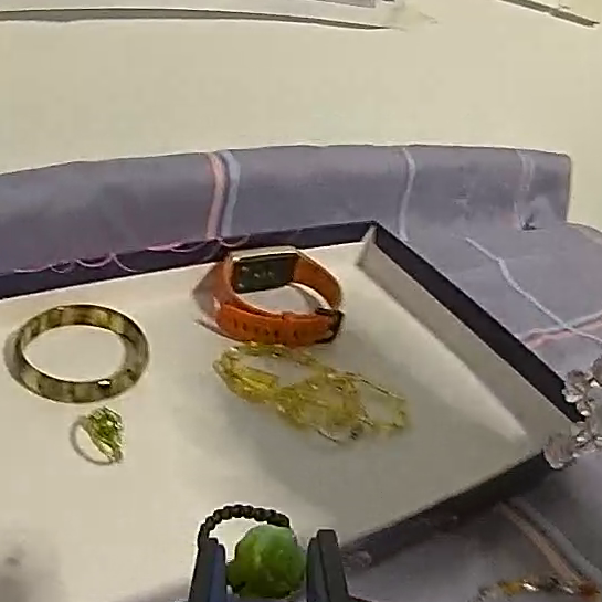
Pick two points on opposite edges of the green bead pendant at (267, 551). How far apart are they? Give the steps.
True span ≈ 1.5 cm
Edges: (264, 599), (269, 524)
Span in the image = √((269 - 264)² + (599 - 524)²) = 75 px
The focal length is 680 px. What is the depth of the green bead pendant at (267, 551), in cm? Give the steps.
Distance from the camera = focal length × true span / span in the image = 680 × 1.5 / 75 = 13.6 cm
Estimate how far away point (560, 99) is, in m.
0.585
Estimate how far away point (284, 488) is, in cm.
26.9
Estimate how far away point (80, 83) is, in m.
0.345
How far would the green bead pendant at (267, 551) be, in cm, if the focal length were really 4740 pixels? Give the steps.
Distance from the camera = focal length × true span / span in the image = 4740 × 1.5 / 75 = 94.8 cm
